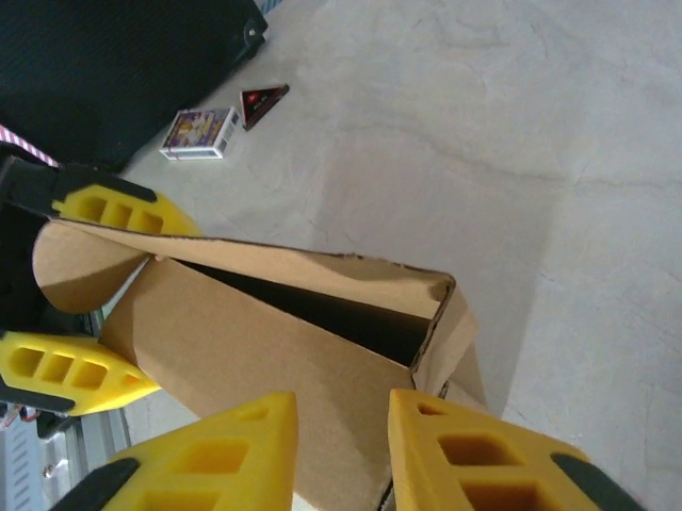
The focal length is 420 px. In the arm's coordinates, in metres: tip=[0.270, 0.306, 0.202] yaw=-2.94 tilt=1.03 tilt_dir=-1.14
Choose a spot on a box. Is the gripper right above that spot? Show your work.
Box: pixel (199, 133)
Going straight down, the gripper lands at: (381, 432)
Offset right in the picture ≈ -0.229 m
Offset up in the picture ≈ 0.341 m
Picture right, in the arm's axes = (cos(yaw), sin(yaw)) = (cos(-2.94), sin(-2.94)) = (-0.980, -0.200)
Picture up, in the arm's axes = (-sin(yaw), cos(yaw)) = (0.200, -0.980)
Move = offset right · picture right + offset up · picture up = -0.229 · (-0.980, -0.200) + 0.341 · (0.200, -0.980) = (0.293, -0.288) m
New position = tip + move = (0.270, 0.306) + (0.293, -0.288) = (0.563, 0.018) m
Length of the move = √(0.293² + (-0.288)²) = 0.411 m
Lined up (within 0.02 m)? 0.411 ≥ 0.02, so no
